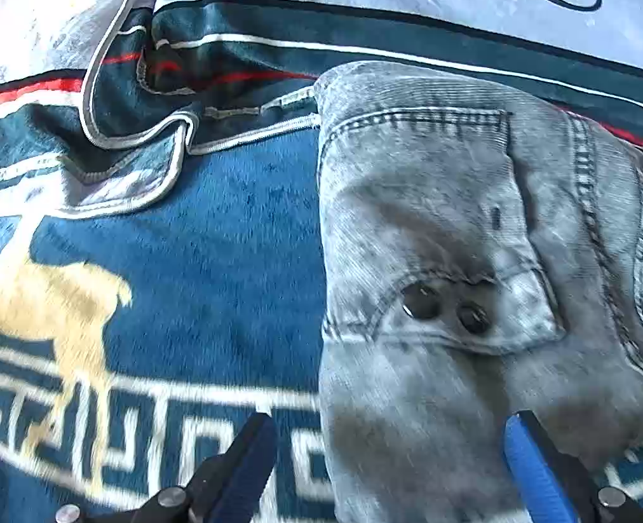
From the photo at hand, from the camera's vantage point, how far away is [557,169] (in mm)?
167

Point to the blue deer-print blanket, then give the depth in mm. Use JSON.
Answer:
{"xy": [191, 259], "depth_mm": 215}

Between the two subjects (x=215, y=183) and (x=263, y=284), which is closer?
(x=263, y=284)

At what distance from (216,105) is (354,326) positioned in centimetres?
24.4

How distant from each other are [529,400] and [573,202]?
0.343ft

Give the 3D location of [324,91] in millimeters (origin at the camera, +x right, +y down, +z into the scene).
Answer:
(-1, -95, 205)

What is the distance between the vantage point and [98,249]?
0.741 ft

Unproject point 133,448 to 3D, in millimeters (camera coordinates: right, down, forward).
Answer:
(-89, 79, 147)

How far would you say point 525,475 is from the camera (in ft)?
0.251

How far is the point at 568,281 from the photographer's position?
137mm

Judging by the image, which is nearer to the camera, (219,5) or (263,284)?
(263,284)

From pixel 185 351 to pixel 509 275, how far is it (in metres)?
0.151

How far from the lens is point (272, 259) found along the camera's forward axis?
0.696 feet

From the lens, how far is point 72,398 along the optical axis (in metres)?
0.163

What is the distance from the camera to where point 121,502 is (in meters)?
0.130

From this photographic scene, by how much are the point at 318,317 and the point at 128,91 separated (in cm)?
22.7

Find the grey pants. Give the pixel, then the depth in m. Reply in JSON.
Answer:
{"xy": [478, 285], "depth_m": 0.141}

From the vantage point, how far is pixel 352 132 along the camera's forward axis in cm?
17.5
